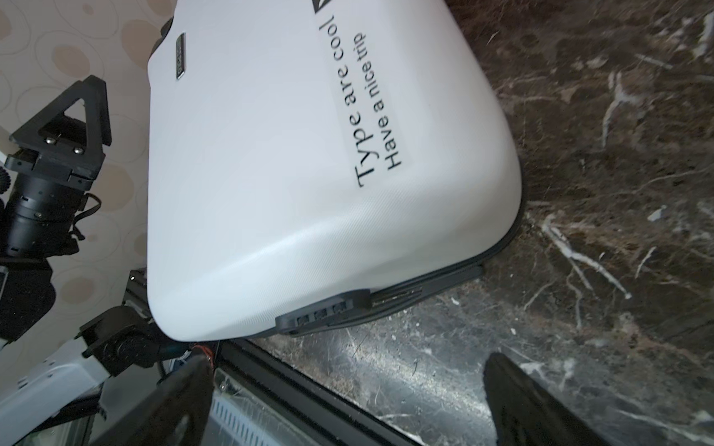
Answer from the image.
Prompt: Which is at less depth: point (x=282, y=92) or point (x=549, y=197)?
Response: point (x=282, y=92)

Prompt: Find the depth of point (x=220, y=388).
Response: about 46.5 centimetres

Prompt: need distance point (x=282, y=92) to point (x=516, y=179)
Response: about 15.0 centimetres

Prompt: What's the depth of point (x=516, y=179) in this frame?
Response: about 15.3 centimetres

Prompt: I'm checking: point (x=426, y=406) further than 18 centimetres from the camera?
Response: yes

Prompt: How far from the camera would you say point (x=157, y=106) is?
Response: about 27.5 centimetres

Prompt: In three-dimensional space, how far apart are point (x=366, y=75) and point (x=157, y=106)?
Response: about 24.7 centimetres

